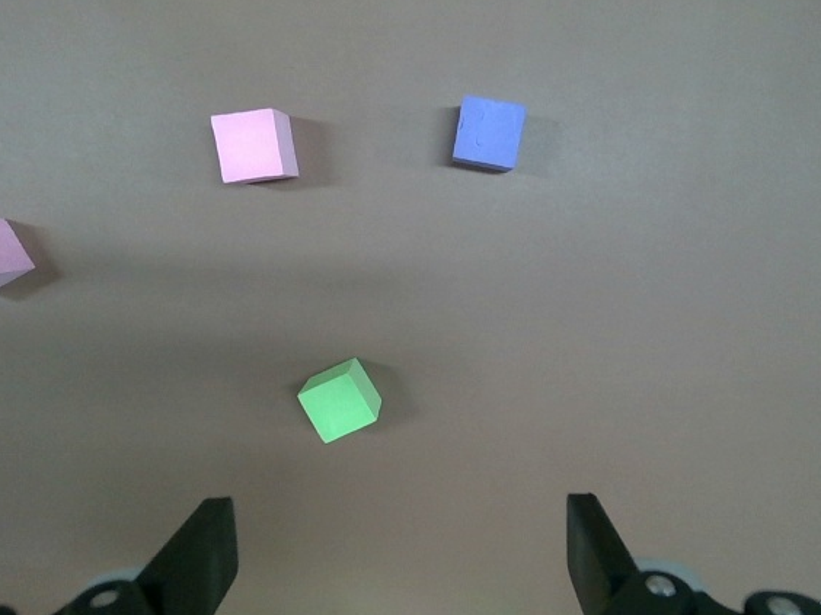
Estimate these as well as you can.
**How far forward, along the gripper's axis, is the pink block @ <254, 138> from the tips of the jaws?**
0.380 m or so.

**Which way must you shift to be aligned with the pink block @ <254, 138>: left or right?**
The answer is left.

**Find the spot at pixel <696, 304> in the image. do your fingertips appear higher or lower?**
The fingertips are lower in the image.

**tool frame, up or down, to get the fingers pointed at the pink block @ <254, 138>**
Shift up.

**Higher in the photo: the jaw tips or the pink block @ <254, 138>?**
The pink block @ <254, 138> is higher in the photo.

